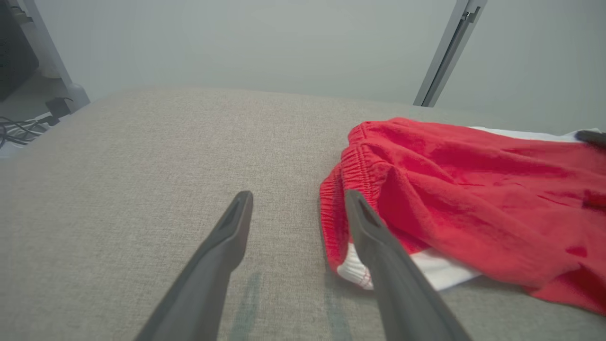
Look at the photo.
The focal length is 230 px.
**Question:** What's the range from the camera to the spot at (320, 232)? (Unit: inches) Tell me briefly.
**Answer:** The spot at (320, 232) lies at roughly 6.8 inches from the camera.

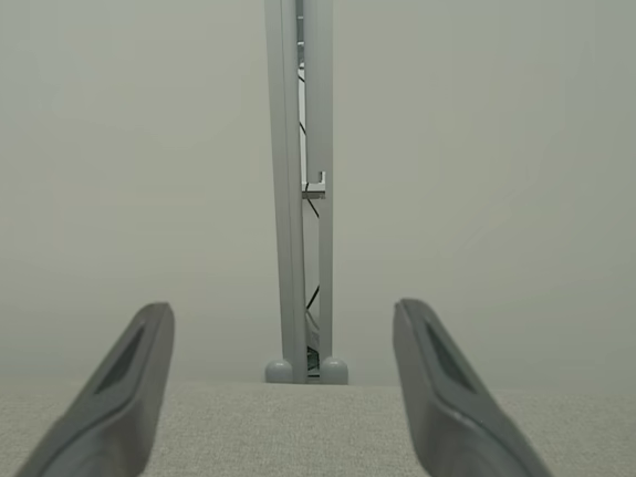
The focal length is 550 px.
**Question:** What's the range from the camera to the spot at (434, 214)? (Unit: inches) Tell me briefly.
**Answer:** The spot at (434, 214) lies at roughly 27.4 inches from the camera.

